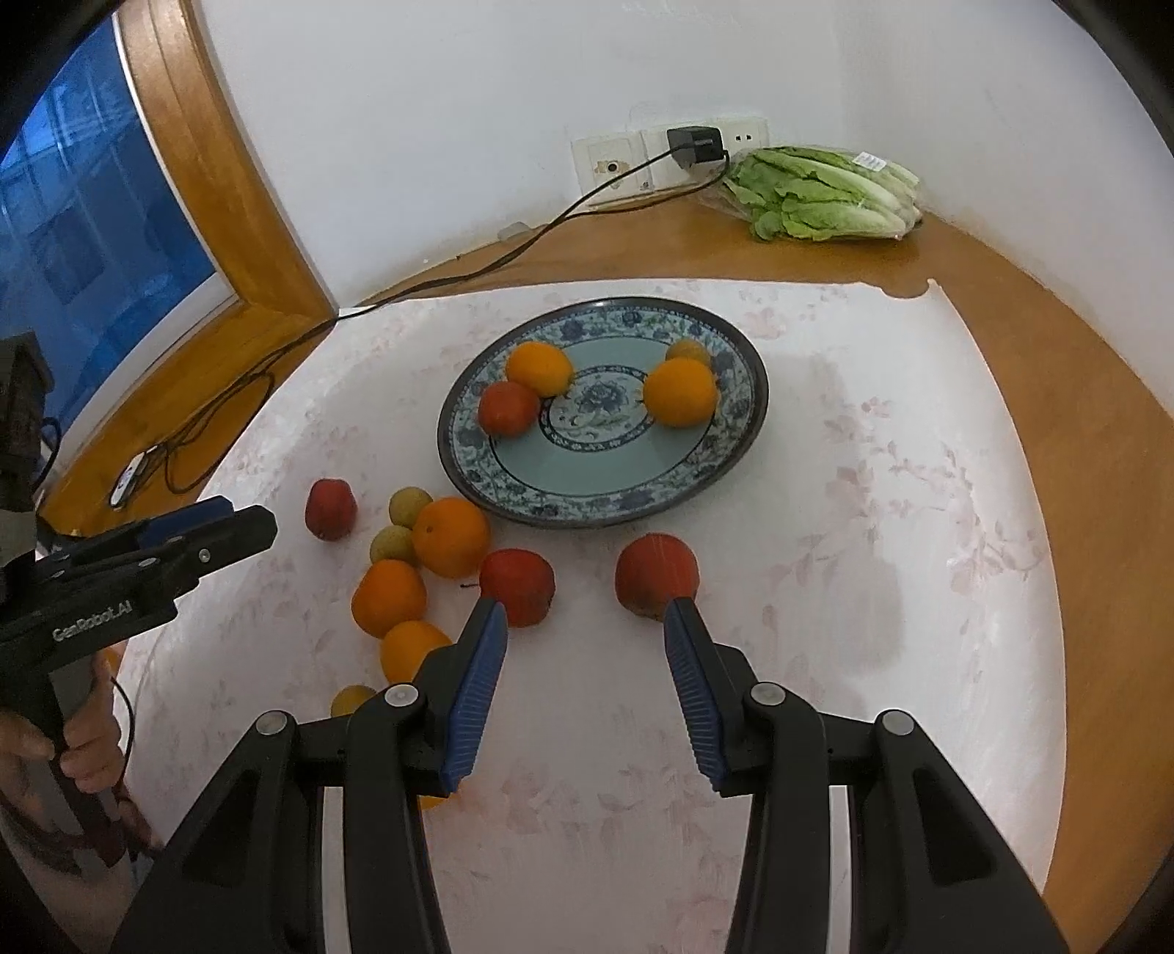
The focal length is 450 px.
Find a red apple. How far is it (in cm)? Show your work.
Position in the image: (515, 577)
Opposite edges: (517, 549), (517, 627)
Size in the image = 627 - 549 = 78 px
Physical size: about 3.0 cm
Depth = focal length * physical size / size in the image = 450 * 3.0 / 78 = 17.3 cm
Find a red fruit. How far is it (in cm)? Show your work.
Position in the image: (658, 571)
Opposite edges: (619, 600), (691, 551)
Size in the image = sqrt((691 - 619)^2 + (600 - 551)^2) = 87 px
Physical size: about 3.1 cm
Depth = focal length * physical size / size in the image = 450 * 3.1 / 87 = 16.0 cm
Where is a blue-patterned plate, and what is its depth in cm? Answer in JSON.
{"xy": [596, 461], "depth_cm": 21.9}
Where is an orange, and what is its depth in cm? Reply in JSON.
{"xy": [389, 594], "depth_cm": 16.9}
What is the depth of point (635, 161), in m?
0.43
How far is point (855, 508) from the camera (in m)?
0.17
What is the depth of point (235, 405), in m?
0.40
